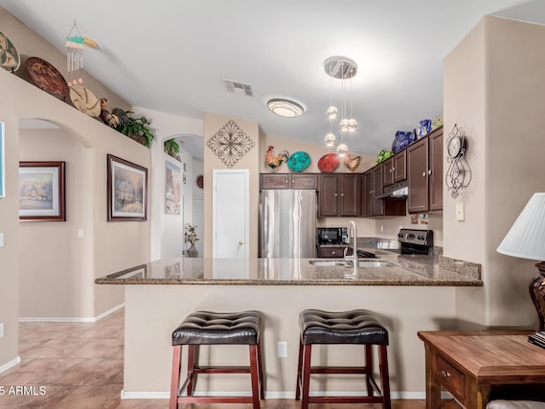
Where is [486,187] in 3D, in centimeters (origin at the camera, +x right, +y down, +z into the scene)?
(123, -10, 171)

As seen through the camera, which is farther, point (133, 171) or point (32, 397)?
point (133, 171)

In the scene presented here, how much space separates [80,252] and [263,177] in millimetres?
2651

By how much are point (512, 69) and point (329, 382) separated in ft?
7.47

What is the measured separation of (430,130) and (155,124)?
4.32 m

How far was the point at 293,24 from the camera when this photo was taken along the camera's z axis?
2094 mm

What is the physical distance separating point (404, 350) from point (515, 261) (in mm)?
900

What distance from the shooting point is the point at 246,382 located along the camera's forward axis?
213 centimetres

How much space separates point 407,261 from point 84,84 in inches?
169

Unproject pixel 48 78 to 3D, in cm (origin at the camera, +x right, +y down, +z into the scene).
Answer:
(-230, -130, 324)

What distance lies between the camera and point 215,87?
3671 mm

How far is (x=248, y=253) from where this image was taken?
4.71 meters

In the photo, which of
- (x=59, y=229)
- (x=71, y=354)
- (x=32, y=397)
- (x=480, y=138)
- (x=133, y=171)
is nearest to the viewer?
(x=480, y=138)

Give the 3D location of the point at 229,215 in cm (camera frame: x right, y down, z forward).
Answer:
(-66, 16, 473)

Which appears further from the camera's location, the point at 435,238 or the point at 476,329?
the point at 435,238

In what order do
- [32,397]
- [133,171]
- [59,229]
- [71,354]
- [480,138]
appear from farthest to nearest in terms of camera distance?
[133,171] > [59,229] > [71,354] > [32,397] > [480,138]

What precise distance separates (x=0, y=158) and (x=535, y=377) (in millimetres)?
3741

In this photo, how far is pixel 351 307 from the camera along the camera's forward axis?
2071mm

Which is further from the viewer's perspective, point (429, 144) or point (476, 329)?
point (429, 144)

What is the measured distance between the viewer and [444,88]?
7.07 ft

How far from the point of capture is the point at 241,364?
83.1 inches

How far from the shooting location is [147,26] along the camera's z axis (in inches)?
105

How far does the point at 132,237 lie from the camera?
473cm
